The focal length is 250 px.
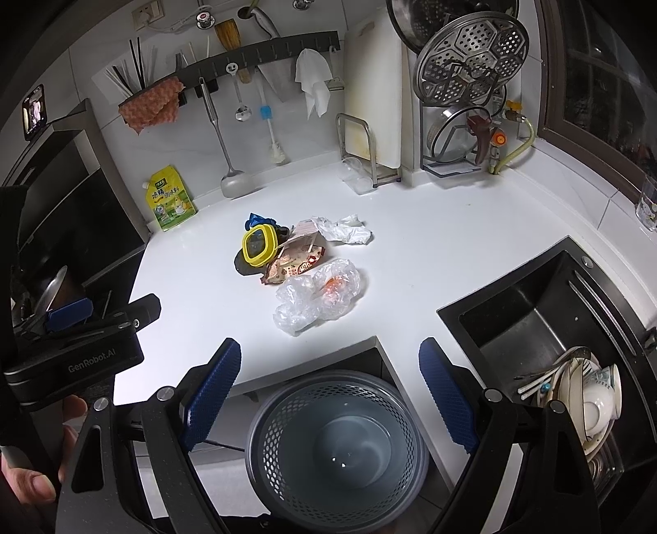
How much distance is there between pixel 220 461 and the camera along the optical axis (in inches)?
33.72

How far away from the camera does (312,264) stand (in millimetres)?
432

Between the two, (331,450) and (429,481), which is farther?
(331,450)

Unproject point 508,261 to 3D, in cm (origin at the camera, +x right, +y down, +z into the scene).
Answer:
(32.7, -3.5, 37.8)

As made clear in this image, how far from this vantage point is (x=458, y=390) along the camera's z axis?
7.6 cm

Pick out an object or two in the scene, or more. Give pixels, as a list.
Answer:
- grey mesh bin (334, 443)

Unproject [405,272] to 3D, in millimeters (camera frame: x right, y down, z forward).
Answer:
(124, -12, 401)

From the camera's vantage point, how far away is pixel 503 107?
0.421 metres

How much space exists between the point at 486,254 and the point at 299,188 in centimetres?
49.7

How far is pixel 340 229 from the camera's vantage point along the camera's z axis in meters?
0.466

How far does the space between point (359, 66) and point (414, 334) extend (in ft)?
1.994

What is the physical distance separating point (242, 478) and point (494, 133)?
1524 mm

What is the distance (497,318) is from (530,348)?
173mm

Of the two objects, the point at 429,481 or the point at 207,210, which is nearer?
the point at 429,481

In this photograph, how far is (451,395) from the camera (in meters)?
0.080

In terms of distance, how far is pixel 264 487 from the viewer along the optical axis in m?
0.272

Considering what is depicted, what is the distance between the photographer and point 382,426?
48.3 cm

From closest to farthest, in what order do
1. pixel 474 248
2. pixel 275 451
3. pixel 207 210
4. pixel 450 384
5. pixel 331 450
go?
1. pixel 450 384
2. pixel 275 451
3. pixel 474 248
4. pixel 331 450
5. pixel 207 210
